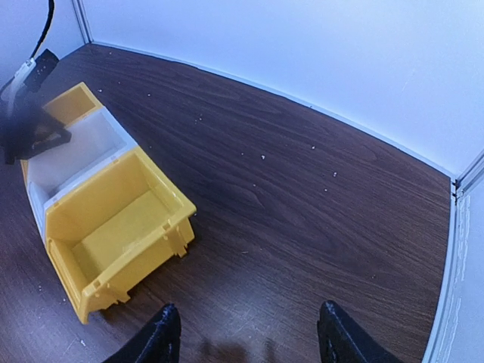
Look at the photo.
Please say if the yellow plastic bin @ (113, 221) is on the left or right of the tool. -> Left.
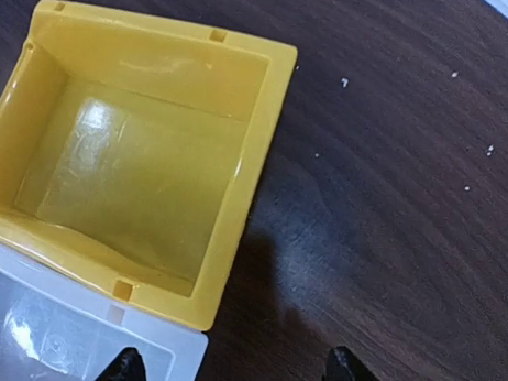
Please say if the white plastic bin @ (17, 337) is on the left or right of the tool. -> Left.
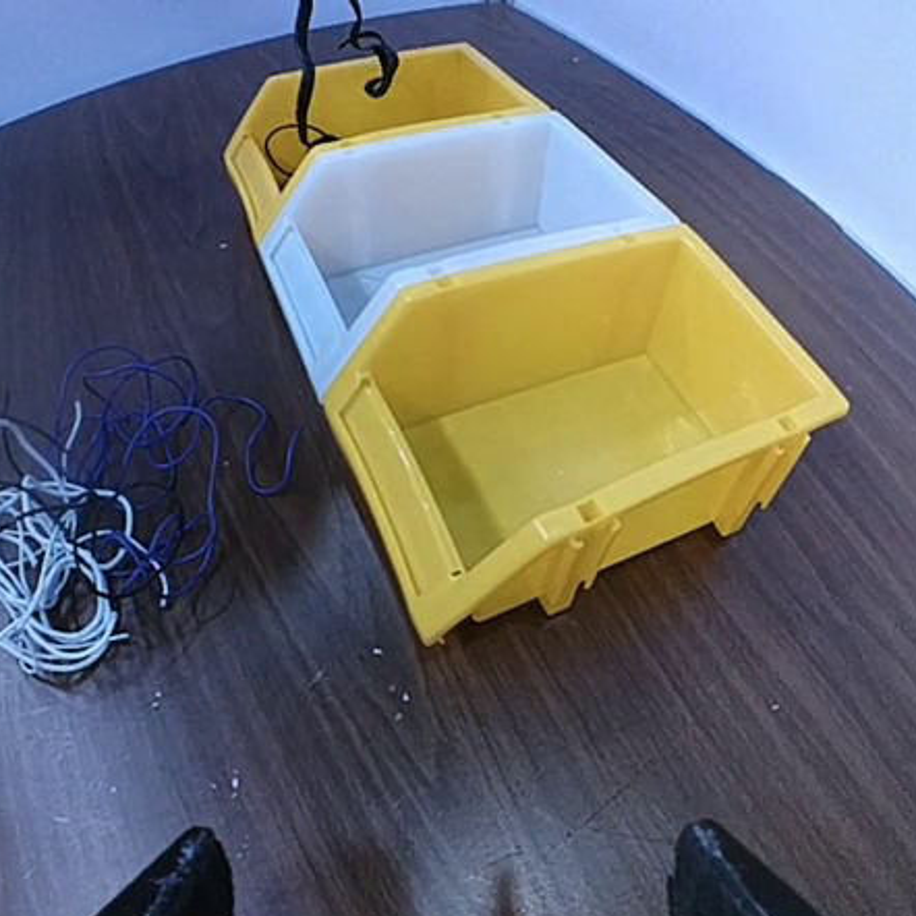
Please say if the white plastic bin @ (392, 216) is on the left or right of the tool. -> Left.
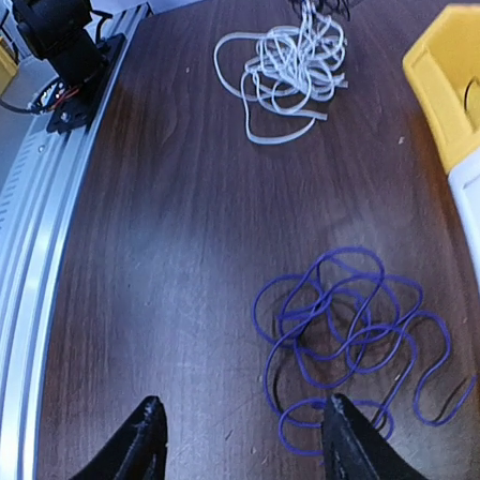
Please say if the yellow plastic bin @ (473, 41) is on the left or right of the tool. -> Right.
